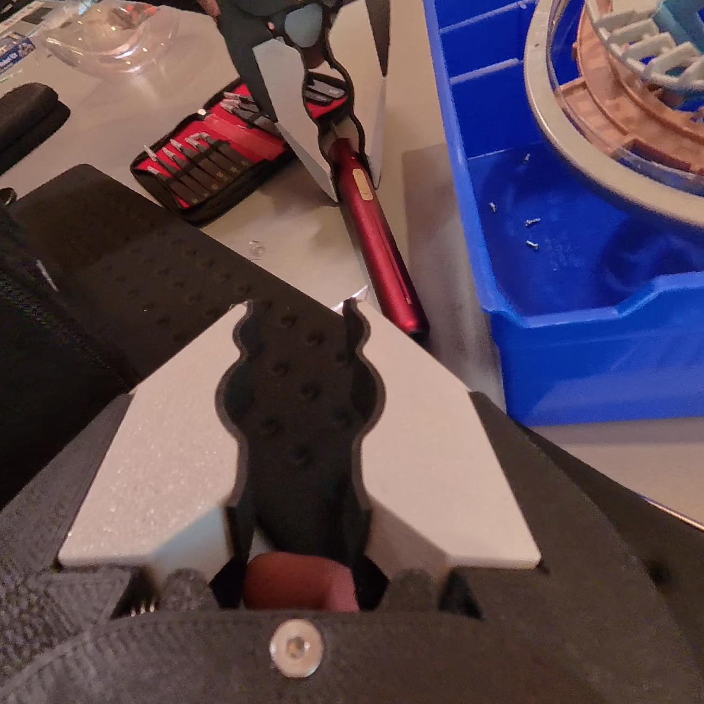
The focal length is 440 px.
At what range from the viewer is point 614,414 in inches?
6.97

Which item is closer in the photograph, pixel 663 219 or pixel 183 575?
pixel 183 575

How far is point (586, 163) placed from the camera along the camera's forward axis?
15.7 cm

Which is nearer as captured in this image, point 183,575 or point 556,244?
point 183,575

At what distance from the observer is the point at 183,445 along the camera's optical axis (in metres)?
0.077

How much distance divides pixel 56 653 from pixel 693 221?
0.173 metres

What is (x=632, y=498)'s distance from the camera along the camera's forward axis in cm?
15.9

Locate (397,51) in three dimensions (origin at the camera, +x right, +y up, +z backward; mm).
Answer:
(37, 269, -396)

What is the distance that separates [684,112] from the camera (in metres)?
0.156

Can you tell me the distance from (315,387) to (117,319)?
0.149 meters

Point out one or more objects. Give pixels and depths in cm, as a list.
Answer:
- desk (289, 231): 30.3 cm

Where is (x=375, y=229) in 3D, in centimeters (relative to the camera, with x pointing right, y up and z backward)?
(1.1, 7.0, -25.4)

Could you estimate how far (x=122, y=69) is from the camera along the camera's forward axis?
0.541 metres

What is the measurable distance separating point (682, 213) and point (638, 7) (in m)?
0.067

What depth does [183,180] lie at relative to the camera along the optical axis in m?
0.364

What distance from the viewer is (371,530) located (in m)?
0.074

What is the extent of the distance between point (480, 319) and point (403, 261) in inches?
2.39

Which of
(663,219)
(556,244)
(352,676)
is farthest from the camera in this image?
(556,244)
